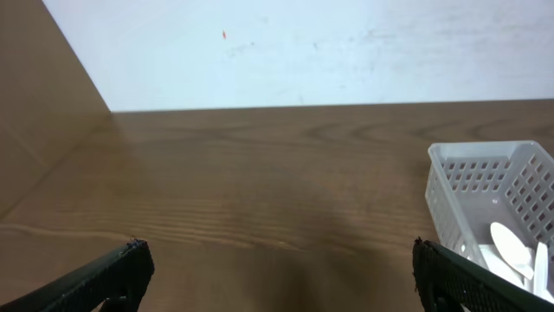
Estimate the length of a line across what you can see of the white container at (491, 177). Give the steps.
Real size ~ 12.9 cm
Edge pixels: (489, 142), (489, 243)
Apparent size = 243 - 142 = 101 px
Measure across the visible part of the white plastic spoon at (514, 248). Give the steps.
Real size ~ 3.0 cm
Edge pixels: (503, 258), (521, 242)
Apparent size = sqrt((521 - 503)**2 + (258 - 242)**2) = 24 px
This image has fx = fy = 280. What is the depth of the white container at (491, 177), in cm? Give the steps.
Distance from the camera = focal length * real size / apparent size = 280 * 12.9 / 101 = 35.8 cm
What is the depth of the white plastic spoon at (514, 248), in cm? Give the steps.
Distance from the camera = focal length * real size / apparent size = 280 * 3.0 / 24 = 35.0 cm
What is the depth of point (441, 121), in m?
0.545
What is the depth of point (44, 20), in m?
0.557
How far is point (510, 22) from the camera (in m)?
0.475
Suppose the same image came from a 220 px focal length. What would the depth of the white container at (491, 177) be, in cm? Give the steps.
Distance from the camera = focal length * real size / apparent size = 220 * 12.9 / 101 = 28.1 cm
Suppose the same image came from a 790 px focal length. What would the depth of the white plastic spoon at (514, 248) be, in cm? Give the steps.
Distance from the camera = focal length * real size / apparent size = 790 * 3.0 / 24 = 98.8 cm
